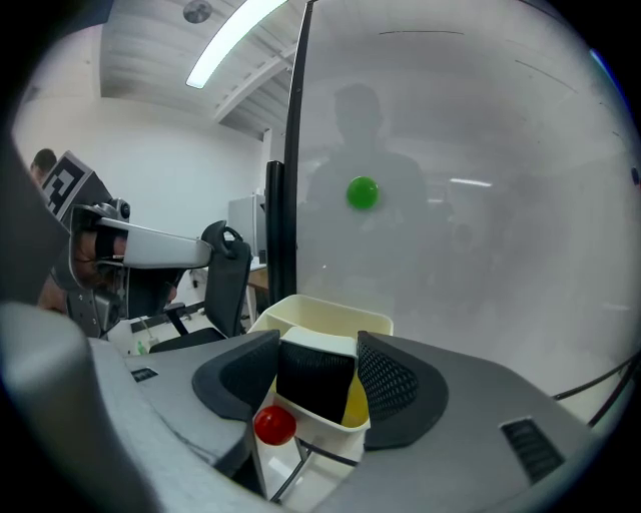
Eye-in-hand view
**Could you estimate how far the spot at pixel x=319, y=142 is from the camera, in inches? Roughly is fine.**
6 inches

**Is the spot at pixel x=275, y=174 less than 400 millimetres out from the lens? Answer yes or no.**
yes

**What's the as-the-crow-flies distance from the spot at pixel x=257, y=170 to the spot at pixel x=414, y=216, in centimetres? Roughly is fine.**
296 centimetres

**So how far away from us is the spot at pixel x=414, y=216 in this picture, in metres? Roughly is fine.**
0.12 metres

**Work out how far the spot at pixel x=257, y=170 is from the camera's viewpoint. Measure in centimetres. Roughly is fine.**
240 centimetres

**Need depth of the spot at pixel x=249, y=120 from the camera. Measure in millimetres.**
1942 millimetres

